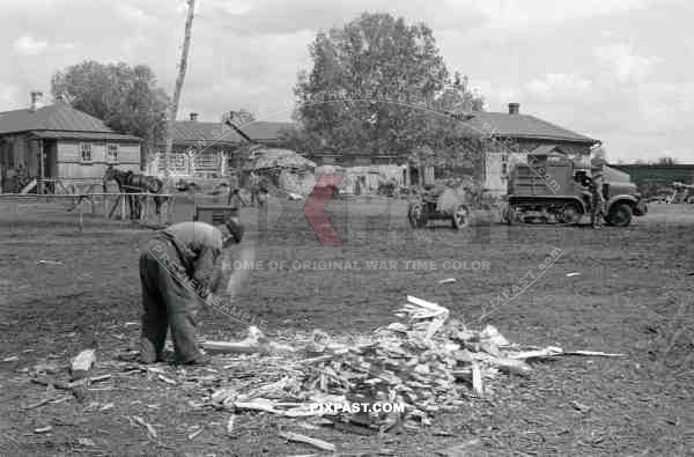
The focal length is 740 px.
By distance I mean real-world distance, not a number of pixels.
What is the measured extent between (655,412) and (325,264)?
8.96m

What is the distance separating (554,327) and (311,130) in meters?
24.8

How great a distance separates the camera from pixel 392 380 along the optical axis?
6.14m

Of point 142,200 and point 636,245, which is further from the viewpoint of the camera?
point 142,200

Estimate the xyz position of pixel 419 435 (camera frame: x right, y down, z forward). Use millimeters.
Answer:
(532, 1523, 5414)

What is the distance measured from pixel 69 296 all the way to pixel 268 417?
6.01 m

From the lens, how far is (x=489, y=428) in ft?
18.2

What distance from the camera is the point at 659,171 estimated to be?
172 ft

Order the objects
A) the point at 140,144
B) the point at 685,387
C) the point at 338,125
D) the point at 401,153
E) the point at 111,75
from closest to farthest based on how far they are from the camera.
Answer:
the point at 685,387 → the point at 338,125 → the point at 401,153 → the point at 140,144 → the point at 111,75

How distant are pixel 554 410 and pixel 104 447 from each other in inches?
137

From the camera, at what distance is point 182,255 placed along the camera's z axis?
6.90 metres

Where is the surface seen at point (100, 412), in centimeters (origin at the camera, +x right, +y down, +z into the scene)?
(-194, 145, 579)

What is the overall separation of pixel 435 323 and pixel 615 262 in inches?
333

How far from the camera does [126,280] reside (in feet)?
39.7

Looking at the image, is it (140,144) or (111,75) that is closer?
(140,144)

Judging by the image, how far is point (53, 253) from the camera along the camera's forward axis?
50.4 feet

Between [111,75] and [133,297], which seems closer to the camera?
[133,297]

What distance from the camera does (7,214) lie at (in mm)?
25469

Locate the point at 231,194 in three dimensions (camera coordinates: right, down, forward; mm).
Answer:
(-4365, -1272, 27906)

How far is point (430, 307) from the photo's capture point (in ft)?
28.3

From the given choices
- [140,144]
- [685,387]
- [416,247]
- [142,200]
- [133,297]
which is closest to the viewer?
[685,387]

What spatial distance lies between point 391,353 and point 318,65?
35.5 m

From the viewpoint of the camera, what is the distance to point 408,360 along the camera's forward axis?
21.8 feet
